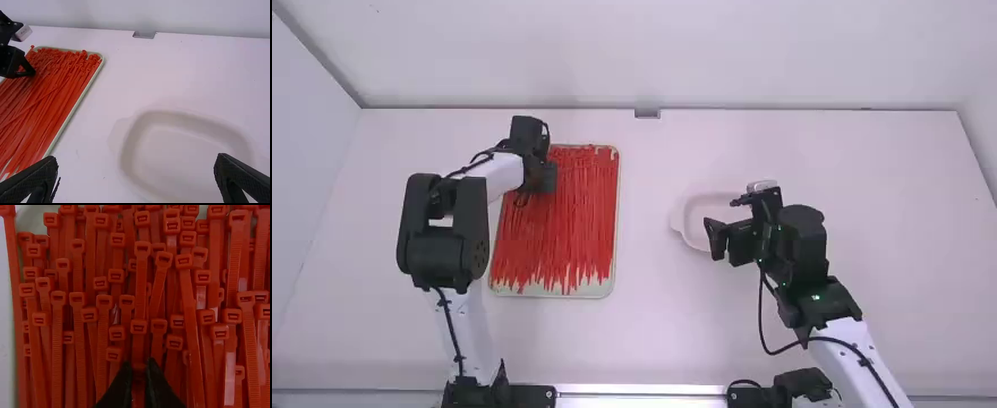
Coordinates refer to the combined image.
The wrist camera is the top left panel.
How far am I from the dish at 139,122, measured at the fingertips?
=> Right now, the dish at 139,122 is 19.5 cm from the gripper tips.
